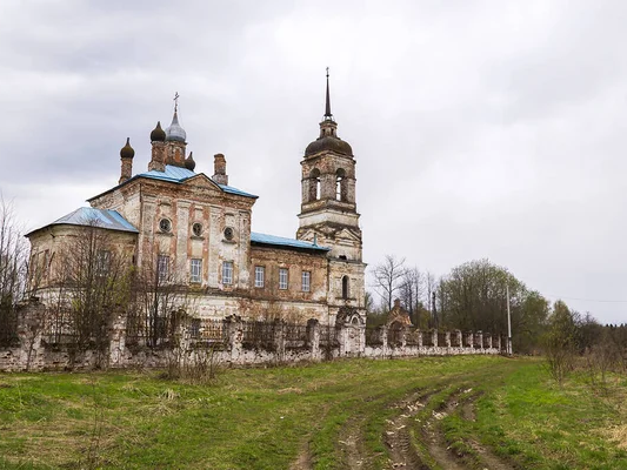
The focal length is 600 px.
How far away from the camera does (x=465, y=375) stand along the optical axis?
2184 centimetres

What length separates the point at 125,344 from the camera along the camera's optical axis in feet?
61.2

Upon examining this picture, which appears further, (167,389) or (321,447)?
(167,389)

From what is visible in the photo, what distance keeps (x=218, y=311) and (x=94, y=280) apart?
11.3 meters

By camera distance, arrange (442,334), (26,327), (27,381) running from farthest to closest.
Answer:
1. (442,334)
2. (26,327)
3. (27,381)

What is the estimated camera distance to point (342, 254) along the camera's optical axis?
1561 inches

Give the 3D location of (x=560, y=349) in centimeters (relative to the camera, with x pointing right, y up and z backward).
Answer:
(763, -354, -1862)

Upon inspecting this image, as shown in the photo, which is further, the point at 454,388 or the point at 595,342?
the point at 595,342

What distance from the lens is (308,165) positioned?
41.2 metres

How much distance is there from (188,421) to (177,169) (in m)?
26.1

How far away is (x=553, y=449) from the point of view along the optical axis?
8.39 m

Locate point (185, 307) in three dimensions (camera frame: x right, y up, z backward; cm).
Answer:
(-484, -273, -2235)

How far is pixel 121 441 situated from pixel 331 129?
114 feet

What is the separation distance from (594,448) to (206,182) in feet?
86.8

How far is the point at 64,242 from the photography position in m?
27.7

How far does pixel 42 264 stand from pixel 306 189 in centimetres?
1843

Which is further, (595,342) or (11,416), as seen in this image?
(595,342)

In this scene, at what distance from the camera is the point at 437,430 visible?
34.0 feet

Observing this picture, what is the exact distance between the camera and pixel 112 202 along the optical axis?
107ft

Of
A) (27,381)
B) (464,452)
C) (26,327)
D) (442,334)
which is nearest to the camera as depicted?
(464,452)

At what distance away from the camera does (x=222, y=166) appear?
38762mm

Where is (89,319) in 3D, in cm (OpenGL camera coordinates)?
(-706, -266, -1863)

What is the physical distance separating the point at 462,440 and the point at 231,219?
25184 millimetres
